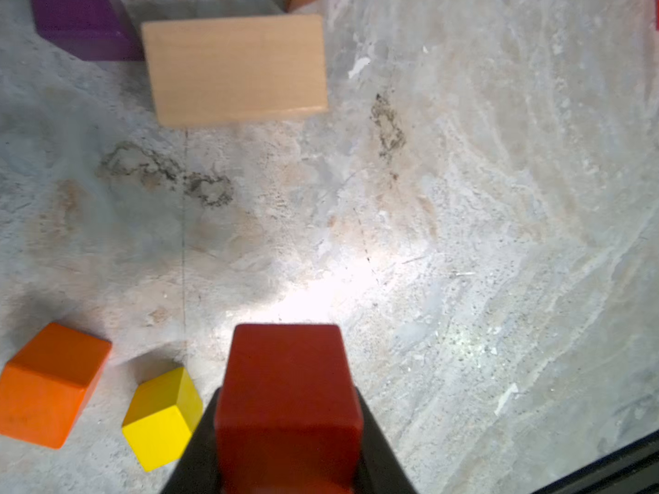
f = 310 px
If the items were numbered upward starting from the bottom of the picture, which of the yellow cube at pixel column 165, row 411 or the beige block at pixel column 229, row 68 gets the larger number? the beige block
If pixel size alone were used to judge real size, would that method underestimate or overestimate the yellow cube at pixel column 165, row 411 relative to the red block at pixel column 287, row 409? underestimate
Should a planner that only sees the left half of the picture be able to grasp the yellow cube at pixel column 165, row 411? yes
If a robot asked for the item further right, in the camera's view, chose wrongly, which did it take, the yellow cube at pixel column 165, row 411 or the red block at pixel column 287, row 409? the yellow cube
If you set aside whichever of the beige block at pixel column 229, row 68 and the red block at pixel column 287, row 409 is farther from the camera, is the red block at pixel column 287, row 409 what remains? yes
